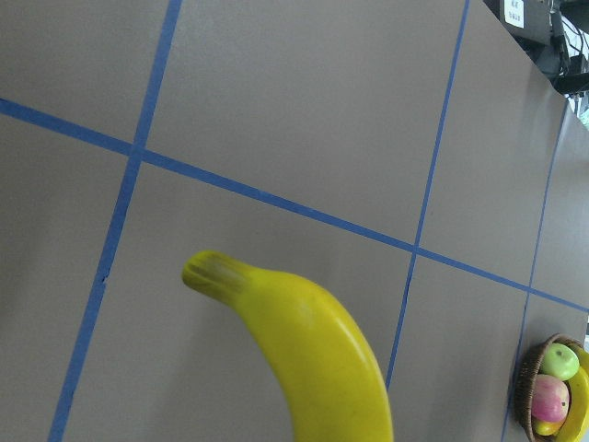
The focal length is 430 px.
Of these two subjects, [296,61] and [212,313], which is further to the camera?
[296,61]

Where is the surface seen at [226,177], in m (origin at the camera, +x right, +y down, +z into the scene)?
(-0.062, -0.042, 0.392)

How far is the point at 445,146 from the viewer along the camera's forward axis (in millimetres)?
615

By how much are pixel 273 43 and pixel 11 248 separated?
285 millimetres

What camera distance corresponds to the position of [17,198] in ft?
0.953

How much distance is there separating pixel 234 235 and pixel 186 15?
19.3cm

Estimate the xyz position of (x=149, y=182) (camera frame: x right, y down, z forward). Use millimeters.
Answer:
(-118, -33, 347)

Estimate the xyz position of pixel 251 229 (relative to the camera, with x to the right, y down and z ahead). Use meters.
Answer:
(-0.042, 0.007, 0.414)

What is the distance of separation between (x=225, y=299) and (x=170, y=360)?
239 millimetres

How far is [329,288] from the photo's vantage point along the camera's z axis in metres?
0.487

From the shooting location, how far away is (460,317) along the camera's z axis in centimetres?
67.8

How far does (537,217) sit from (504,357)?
278mm

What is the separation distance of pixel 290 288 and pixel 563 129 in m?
0.946

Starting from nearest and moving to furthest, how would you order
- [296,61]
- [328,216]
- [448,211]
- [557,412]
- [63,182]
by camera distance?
[63,182], [296,61], [328,216], [448,211], [557,412]

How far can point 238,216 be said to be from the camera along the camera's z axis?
404 millimetres

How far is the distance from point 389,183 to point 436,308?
217 millimetres

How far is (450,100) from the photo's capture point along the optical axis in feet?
2.009

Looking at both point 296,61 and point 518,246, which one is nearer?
point 296,61

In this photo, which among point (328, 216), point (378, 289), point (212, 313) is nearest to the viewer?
point (212, 313)

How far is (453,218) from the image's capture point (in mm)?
642

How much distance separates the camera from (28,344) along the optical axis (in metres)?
0.301

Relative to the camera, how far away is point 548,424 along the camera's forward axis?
0.784 m

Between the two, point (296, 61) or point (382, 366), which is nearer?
point (296, 61)
